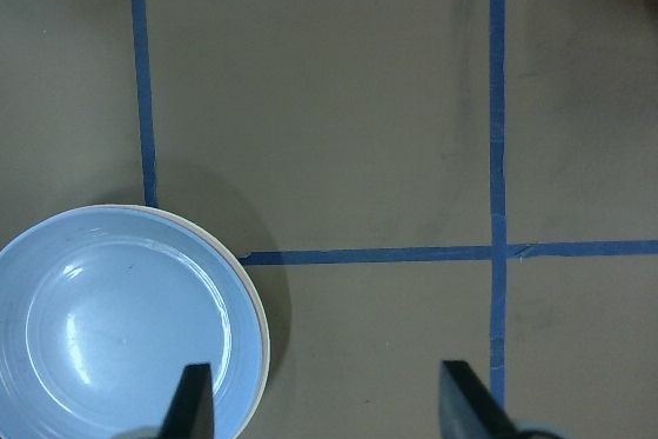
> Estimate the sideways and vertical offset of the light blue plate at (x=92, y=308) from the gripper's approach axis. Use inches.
6.1 inches to the left / 2.2 inches down
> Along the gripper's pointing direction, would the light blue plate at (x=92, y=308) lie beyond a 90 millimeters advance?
Yes
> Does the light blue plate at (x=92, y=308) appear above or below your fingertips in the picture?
Above
